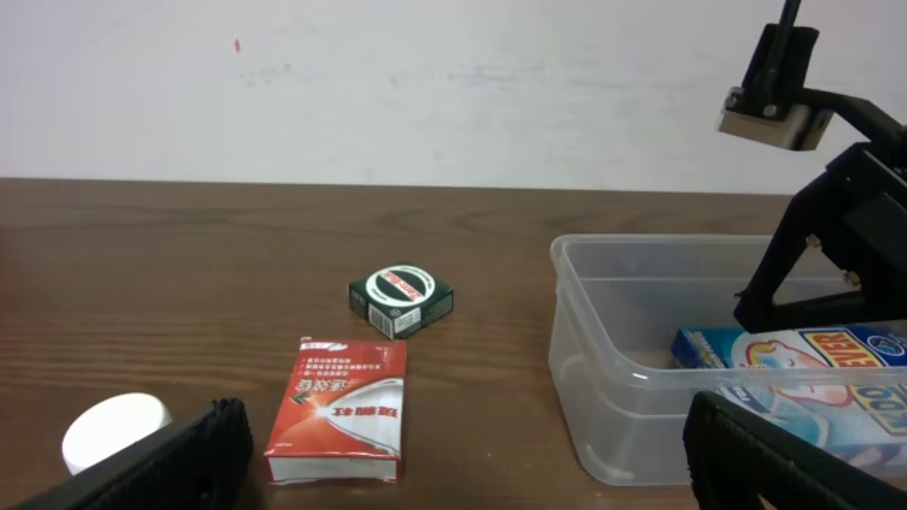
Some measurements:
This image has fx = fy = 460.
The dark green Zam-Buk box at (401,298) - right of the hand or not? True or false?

false

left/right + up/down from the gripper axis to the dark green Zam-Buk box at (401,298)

left by 44 mm, then down by 117 mm

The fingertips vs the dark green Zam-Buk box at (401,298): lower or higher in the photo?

lower

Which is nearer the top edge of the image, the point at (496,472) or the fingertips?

the fingertips

